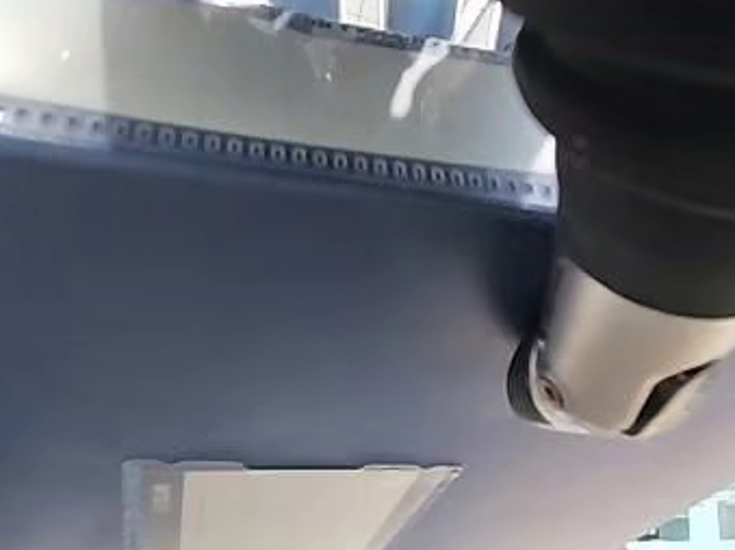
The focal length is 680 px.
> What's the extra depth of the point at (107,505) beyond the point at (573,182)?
around 3.1 in
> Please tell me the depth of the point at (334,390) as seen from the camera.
around 5.2 in
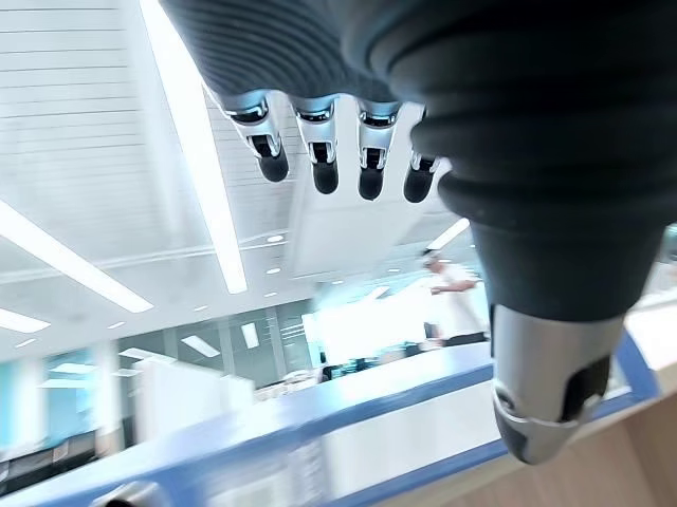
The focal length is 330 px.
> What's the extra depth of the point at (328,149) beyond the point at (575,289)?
around 4.6 in
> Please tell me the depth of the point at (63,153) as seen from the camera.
around 58.8 in
